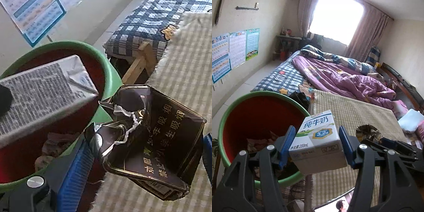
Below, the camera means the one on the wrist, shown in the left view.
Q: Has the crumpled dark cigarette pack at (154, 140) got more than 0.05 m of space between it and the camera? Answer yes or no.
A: yes
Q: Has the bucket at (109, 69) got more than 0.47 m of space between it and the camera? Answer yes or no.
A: no
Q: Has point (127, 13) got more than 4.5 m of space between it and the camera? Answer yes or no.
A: no
